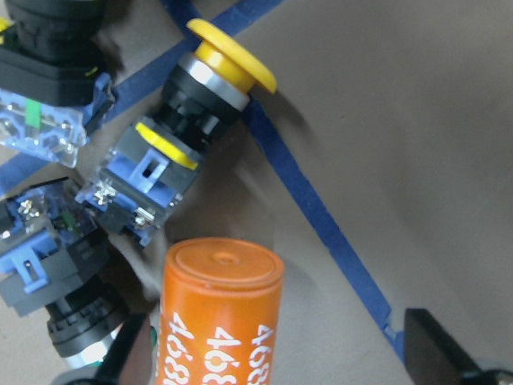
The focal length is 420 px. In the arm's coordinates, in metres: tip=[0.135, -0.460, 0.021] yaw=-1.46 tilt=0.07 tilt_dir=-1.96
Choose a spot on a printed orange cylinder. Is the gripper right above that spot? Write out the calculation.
Printed orange cylinder: at (221, 313)
Spot straight below the gripper: (274, 320)
Gap right in the picture ≈ -0.020 m
Gap up in the picture ≈ 0.016 m
Picture right, in the arm's axes = (cos(yaw), sin(yaw)) = (cos(-1.46), sin(-1.46)) = (0.111, -0.994)
Picture up, in the arm's axes = (-sin(yaw), cos(yaw)) = (0.994, 0.111)
Move = gap right × picture right + gap up × picture up = -0.020 × (0.111, -0.994) + 0.016 × (0.994, 0.111) = (0.014, 0.022) m
Target = tip + move = (0.135, -0.460) + (0.014, 0.022) = (0.149, -0.438) m
Distance to move = √(0.014² + 0.022²) = 0.026 m
Lined up (within 0.02 m)? 0.026 ≥ 0.02, so no
